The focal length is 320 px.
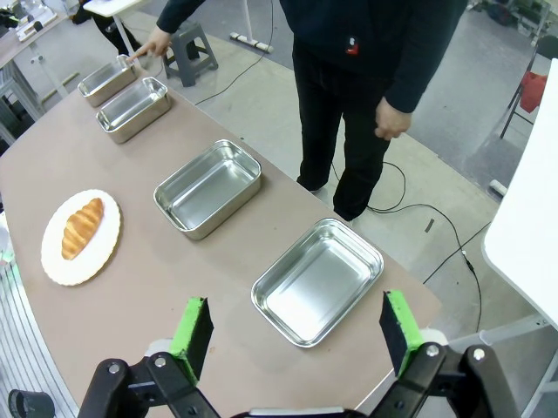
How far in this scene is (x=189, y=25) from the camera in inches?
74.09

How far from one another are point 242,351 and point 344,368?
0.159 m

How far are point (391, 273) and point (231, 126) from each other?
1673mm

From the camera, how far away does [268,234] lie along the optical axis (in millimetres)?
552

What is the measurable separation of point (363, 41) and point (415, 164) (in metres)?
1.231

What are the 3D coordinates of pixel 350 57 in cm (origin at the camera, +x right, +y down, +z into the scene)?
(16.3, -35.9, 64.6)

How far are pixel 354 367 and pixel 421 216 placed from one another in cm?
125.4

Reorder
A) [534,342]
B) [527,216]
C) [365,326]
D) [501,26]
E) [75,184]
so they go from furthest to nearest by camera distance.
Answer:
[501,26] → [534,342] → [75,184] → [527,216] → [365,326]

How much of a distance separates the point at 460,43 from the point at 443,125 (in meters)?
1.307

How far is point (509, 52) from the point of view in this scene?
87.13 inches

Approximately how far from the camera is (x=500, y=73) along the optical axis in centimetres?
205.2

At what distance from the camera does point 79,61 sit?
258.2 centimetres

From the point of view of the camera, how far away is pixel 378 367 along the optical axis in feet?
1.397

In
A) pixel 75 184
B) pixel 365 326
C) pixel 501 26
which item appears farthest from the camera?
pixel 501 26

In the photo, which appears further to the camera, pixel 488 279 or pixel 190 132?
pixel 488 279

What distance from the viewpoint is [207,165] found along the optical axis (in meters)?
0.608

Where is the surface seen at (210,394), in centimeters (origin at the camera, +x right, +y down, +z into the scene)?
(-10.7, 27.7, 42.7)

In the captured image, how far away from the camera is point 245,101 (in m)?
2.058

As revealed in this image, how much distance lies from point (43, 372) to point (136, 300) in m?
0.444

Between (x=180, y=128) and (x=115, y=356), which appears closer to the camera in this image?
(x=115, y=356)

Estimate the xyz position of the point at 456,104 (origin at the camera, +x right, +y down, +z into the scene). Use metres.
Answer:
(1.243, -0.776, 1.884)

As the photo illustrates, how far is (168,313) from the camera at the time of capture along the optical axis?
49.5cm

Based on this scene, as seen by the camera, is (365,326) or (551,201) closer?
(365,326)
